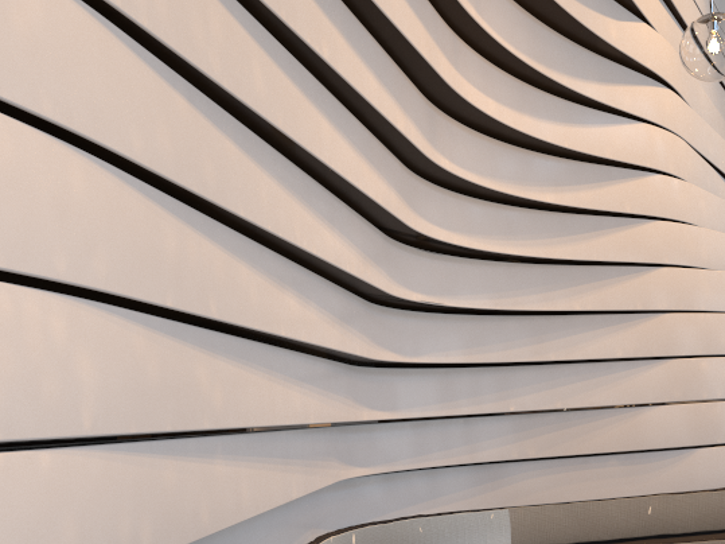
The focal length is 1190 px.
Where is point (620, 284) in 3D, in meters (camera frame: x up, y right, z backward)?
(-0.05, 0.98, -4.58)

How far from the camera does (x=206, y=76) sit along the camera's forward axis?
73.4 inches

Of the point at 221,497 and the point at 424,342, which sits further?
the point at 424,342

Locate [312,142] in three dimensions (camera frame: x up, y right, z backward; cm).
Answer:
(26, -10, -244)

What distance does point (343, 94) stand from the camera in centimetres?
271

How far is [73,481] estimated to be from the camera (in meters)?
1.38

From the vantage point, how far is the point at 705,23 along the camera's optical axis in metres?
3.09

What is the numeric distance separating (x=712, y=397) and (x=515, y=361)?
0.98 m

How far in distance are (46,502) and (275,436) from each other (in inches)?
52.5

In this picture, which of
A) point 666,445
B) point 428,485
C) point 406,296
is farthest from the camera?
point 666,445

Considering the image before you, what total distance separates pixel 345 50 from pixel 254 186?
0.56m

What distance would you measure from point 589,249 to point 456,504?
1.06 m

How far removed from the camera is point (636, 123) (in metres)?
4.63

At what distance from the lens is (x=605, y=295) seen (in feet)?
14.9

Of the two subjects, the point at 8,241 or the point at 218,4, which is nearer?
the point at 8,241

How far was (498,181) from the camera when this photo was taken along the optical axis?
3949mm

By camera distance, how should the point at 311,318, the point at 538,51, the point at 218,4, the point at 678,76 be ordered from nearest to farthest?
1. the point at 218,4
2. the point at 311,318
3. the point at 538,51
4. the point at 678,76

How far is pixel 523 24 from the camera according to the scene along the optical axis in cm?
383

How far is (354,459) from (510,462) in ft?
2.99

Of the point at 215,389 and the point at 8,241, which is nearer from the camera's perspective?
the point at 8,241

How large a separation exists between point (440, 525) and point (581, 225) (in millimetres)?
1219

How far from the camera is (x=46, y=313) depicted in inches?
52.9

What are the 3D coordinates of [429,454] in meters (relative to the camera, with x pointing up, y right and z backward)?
(-0.65, 0.24, -4.20)
